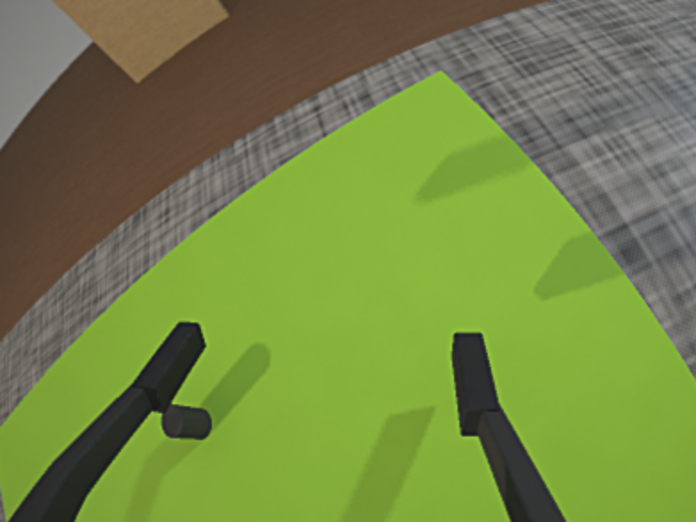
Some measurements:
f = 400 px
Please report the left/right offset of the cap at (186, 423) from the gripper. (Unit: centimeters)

For the fingers to line up with the cap at (186, 423), the hand should shift 7.7 cm left.

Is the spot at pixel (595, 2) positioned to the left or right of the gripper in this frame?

Relative to my fingers, the spot at pixel (595, 2) is on my right.

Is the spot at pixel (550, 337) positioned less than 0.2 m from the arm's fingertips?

yes

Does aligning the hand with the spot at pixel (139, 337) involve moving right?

no

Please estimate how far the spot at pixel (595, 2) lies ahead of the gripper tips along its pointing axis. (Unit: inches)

Counting only the direction the gripper points, the spot at pixel (595, 2) is ahead of the jaw tips by 6.9 in.

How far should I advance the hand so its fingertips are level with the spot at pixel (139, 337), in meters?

Looking down the gripper's axis, the fingertips are behind the spot at pixel (139, 337) by 0.062 m.

